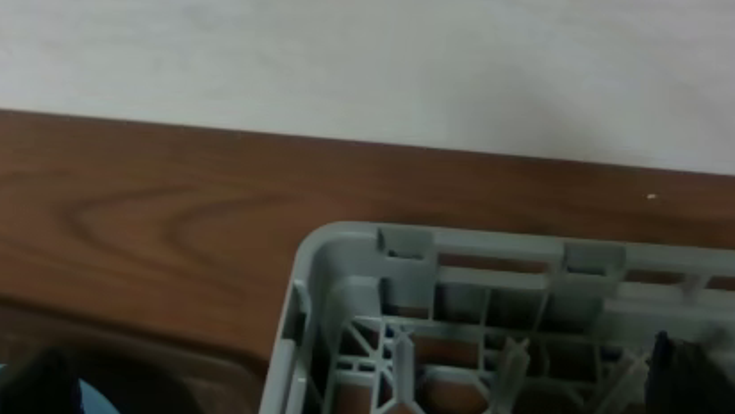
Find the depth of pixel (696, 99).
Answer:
39.2 cm
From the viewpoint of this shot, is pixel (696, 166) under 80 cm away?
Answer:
yep
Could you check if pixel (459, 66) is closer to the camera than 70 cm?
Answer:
yep
